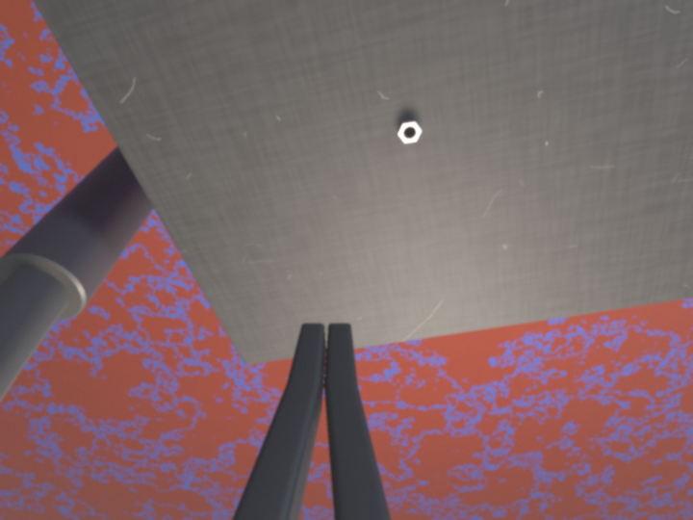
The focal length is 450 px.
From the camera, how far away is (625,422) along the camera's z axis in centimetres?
197.8

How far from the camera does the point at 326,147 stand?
382 mm

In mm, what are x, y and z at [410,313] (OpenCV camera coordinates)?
(70, 59, 496)

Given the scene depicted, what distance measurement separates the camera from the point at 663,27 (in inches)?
12.64

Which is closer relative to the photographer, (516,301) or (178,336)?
(516,301)

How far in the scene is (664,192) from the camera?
40.0 cm

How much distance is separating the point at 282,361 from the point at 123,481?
136.5cm

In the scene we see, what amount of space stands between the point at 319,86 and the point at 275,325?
0.890ft

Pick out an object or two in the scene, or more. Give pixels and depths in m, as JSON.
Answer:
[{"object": "nut", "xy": [409, 137], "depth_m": 0.370}]

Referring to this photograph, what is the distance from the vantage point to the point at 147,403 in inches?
77.52

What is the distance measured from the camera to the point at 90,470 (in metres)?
2.337

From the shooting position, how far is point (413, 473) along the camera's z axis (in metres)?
2.283

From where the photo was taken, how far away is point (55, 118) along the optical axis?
1203mm

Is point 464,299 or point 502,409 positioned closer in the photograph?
point 464,299

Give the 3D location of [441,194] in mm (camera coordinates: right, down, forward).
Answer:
(85, -59, 406)

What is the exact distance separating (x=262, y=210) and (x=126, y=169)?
0.916ft

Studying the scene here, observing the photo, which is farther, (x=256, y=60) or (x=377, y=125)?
(x=377, y=125)

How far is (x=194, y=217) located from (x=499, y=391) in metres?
1.735
